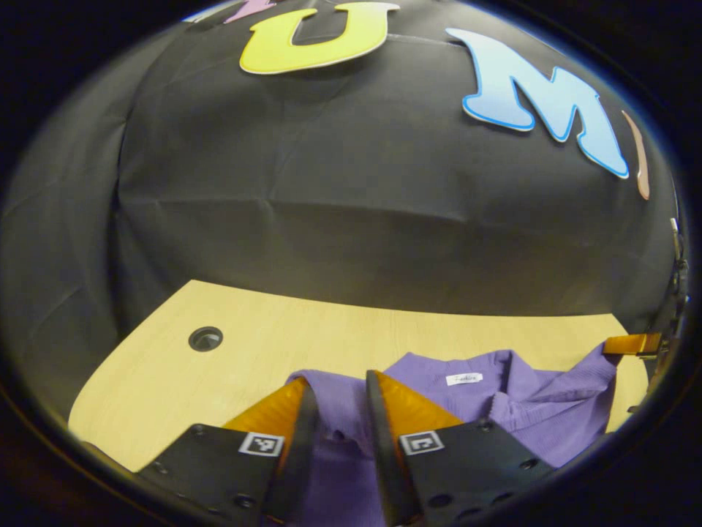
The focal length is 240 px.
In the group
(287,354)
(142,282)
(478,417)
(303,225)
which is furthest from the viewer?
(142,282)

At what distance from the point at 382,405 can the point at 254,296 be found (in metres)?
0.36

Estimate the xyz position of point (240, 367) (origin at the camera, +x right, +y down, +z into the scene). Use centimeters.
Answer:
(-14.3, 15.3, 25.2)

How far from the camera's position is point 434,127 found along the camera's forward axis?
274 mm

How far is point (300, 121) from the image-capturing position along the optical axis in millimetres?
314

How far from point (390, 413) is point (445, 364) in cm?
25.0

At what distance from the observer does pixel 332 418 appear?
11.5 cm

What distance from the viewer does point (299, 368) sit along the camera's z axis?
0.885ft

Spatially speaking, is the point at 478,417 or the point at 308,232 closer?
the point at 478,417

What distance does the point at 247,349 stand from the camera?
284 millimetres

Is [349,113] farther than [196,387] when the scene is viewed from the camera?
Yes

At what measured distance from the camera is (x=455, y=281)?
0.38 m

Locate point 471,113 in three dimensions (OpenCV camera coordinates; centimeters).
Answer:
(18.2, -25.5, 24.5)

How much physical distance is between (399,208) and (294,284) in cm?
25.2

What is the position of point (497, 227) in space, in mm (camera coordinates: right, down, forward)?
(234, -67, 318)

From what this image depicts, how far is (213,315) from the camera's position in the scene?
33.9cm

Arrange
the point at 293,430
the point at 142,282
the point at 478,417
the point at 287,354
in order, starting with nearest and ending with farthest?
the point at 293,430, the point at 478,417, the point at 287,354, the point at 142,282

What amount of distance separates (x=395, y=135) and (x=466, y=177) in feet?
0.41

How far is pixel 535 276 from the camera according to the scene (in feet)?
1.12

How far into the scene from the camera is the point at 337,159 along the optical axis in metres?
0.33

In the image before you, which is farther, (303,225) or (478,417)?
(303,225)

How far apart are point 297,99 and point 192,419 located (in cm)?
54.1

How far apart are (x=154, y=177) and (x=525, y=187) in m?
0.75
